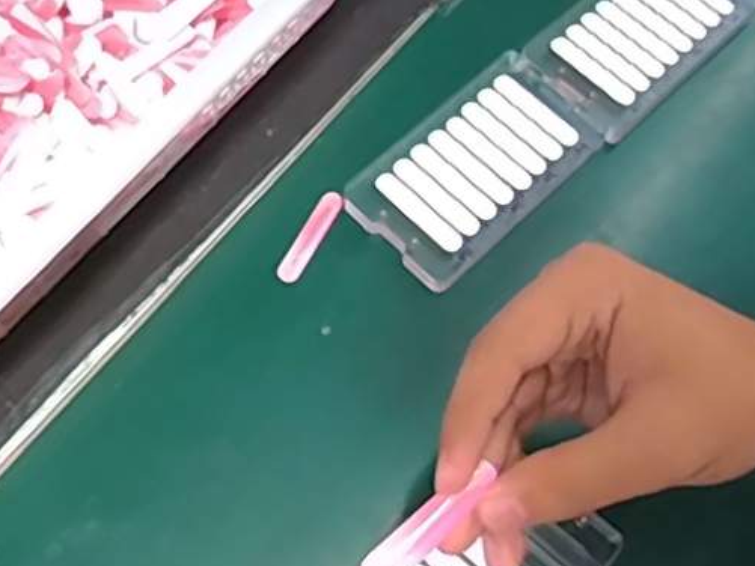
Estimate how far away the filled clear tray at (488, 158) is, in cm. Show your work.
Edges: (385, 241), (551, 86)
Actual span ~ 11.0 cm
Span in the image = sqrt((551 - 385)**2 + (241 - 86)**2) = 227 px
Focal length ~ 920 px
Depth = focal length * actual span / span in the image = 920 * 11.0 / 227 = 44.6 cm
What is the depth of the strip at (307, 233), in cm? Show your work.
Edges: (339, 192), (282, 282)
Actual span ~ 5.0 cm
Span in the image = sqrt((339 - 282)**2 + (282 - 192)**2) = 107 px
Depth = focal length * actual span / span in the image = 920 * 5.0 / 107 = 43.0 cm
